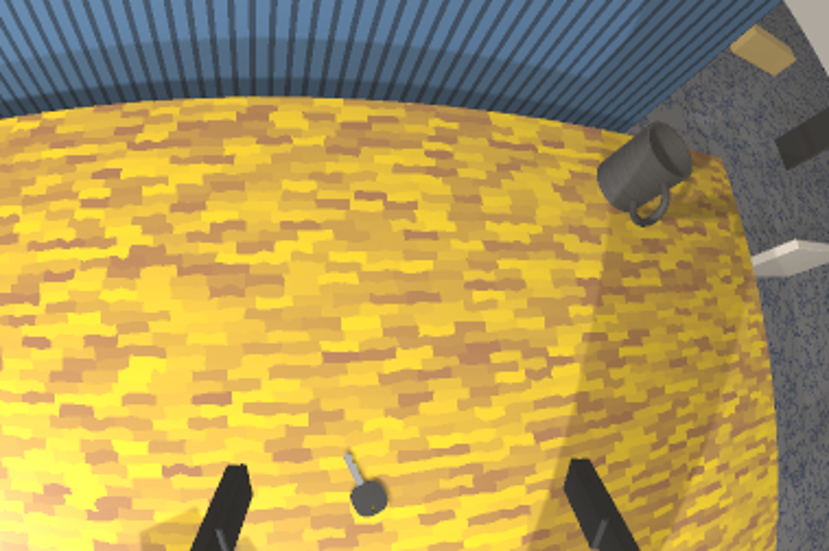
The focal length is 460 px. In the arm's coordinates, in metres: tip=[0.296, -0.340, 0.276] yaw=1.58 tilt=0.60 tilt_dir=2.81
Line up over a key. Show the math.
Key: pixel (366, 493)
Spot straight below the gripper: (327, 434)
Gap right in the picture ≈ 0.030 m
Gap up in the picture ≈ -0.047 m
Picture right, in the arm's axes = (cos(yaw), sin(yaw)) = (cos(1.58), sin(1.58)) = (-0.009, 1.000)
Picture up, in the arm's axes = (-sin(yaw), cos(yaw)) = (-1.000, -0.009)
Move = gap right * picture right + gap up * picture up = 0.030 * (-0.009, 1.000) + (-0.047) * (-1.000, -0.009) = (0.047, 0.030) m
New position = tip + move = (0.296, -0.340) + (0.047, 0.030) = (0.343, -0.310) m
Distance to move = sqrt(0.047^2 + 0.030^2) = 0.056 m
Lined up before moving (within 0.02 m)? 0.056 >= 0.02, so no
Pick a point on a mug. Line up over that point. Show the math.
Mug: pixel (644, 173)
Spot straight below the gripper: (327, 434)
Gap right in the picture ≈ 0.300 m
Gap up in the picture ≈ 0.238 m
Picture right, in the arm's axes = (cos(yaw), sin(yaw)) = (cos(1.58), sin(1.58)) = (-0.009, 1.000)
Picture up, in the arm's axes = (-sin(yaw), cos(yaw)) = (-1.000, -0.009)
Move = gap right * picture right + gap up * picture up = 0.300 * (-0.009, 1.000) + 0.238 * (-1.000, -0.009) = (-0.241, 0.298) m
New position = tip + move = (0.296, -0.340) + (-0.241, 0.298) = (0.055, -0.042) m
Distance to move = sqrt((-0.241)^2 + 0.298^2) = 0.383 m
Lined up before moving (within 0.02 m)? 0.383 >= 0.02, so no
